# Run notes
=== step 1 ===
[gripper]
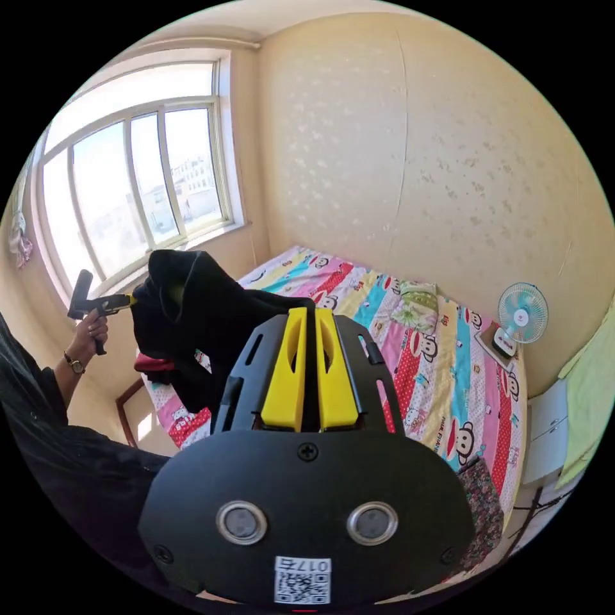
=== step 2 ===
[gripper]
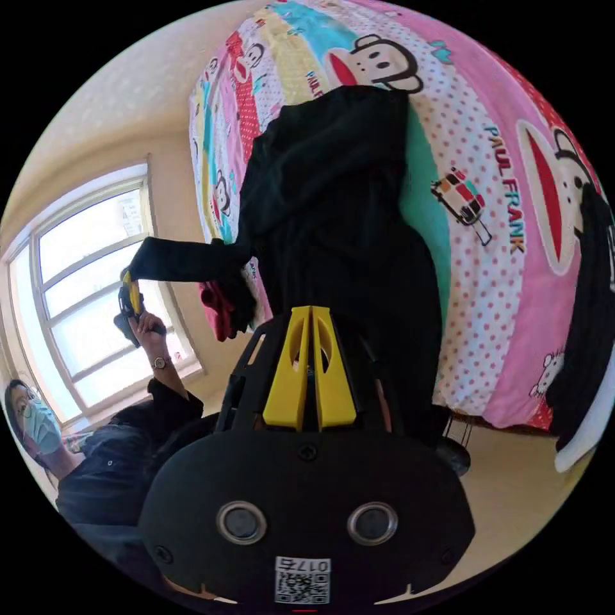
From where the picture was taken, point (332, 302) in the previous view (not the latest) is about one hundred eight centimetres away.
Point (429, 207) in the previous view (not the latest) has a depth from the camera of eighty-four centimetres.
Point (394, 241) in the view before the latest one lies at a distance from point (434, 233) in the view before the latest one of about twenty-nine centimetres.
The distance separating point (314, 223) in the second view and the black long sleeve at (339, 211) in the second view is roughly six centimetres.
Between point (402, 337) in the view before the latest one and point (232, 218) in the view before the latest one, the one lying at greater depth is point (232, 218) in the view before the latest one.
